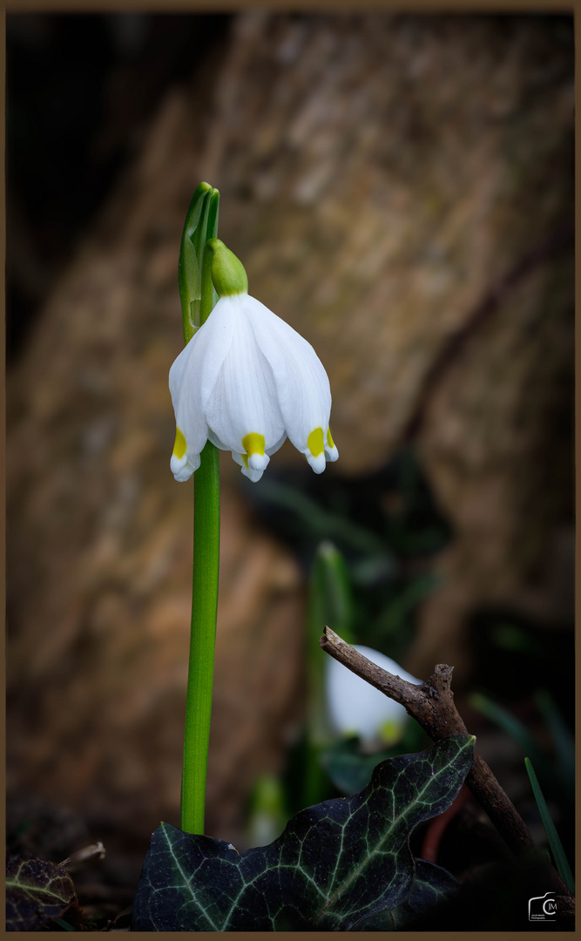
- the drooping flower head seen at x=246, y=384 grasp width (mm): 25
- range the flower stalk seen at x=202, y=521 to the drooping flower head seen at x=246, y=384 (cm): 2.6
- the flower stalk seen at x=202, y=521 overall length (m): 0.113
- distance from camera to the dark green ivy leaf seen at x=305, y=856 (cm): 14.7
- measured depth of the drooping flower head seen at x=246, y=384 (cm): 13.7
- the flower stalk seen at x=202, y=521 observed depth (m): 0.146
